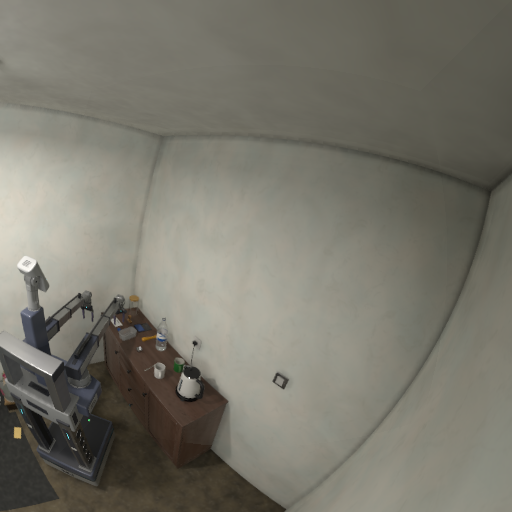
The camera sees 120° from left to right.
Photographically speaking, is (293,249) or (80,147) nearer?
(293,249)

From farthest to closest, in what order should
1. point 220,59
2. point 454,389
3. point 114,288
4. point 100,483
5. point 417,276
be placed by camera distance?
point 114,288 > point 100,483 > point 417,276 > point 220,59 > point 454,389

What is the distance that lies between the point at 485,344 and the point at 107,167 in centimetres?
241.1

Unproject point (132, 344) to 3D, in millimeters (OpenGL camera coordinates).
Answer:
(-1023, -733, -1750)

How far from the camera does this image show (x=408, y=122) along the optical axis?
521 mm

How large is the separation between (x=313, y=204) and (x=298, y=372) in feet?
2.86

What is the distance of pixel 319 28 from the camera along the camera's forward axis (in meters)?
0.29

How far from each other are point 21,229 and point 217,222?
1.61 m

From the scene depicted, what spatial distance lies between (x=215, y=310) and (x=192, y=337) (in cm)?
37.7

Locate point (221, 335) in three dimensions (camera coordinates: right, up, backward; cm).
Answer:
(-22.6, -52.2, -153.1)

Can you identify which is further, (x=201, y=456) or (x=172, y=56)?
(x=201, y=456)

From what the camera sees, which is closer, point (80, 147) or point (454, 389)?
point (454, 389)

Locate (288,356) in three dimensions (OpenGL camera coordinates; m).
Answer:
(0.174, -0.539, -1.223)

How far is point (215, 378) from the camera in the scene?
5.223ft

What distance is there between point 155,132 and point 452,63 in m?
2.17

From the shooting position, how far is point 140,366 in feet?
5.11

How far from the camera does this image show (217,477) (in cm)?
142.5

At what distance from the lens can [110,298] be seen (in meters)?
2.15

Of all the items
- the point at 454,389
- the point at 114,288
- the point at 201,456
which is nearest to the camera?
the point at 454,389

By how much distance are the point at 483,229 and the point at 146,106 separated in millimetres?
1680

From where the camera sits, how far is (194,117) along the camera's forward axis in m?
1.16

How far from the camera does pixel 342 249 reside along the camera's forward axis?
1.04m

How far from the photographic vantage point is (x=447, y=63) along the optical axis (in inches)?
9.05
